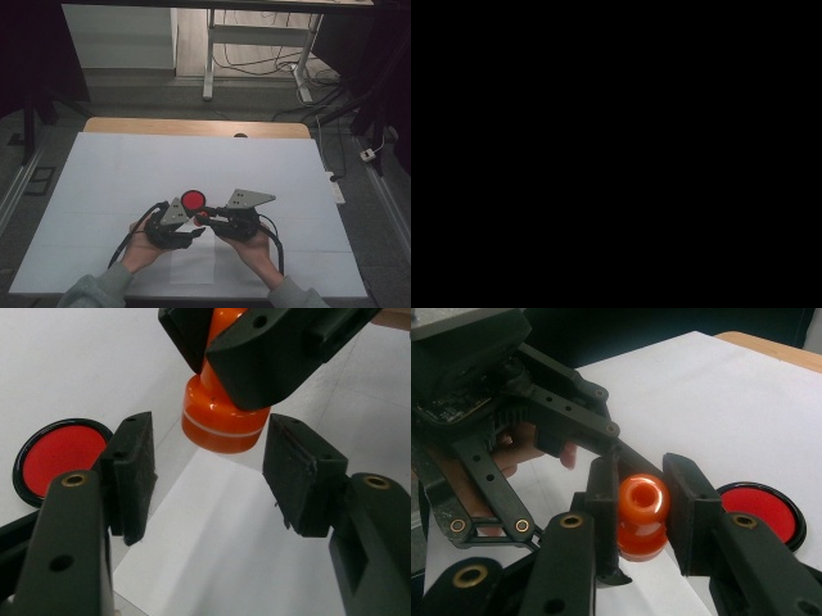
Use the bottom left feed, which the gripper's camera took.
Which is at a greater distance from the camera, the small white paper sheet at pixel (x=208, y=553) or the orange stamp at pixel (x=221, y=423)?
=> Farther: the small white paper sheet
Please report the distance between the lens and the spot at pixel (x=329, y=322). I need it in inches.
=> About 2.6 inches.
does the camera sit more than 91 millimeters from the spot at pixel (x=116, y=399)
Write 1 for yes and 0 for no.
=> 1
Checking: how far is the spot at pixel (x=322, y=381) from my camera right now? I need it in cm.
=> Somewhere near 22.8 centimeters.
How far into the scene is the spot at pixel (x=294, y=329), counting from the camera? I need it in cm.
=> Somewhere near 6.2 centimeters.
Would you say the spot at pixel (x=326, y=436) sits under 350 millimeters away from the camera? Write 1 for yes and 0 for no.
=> 1
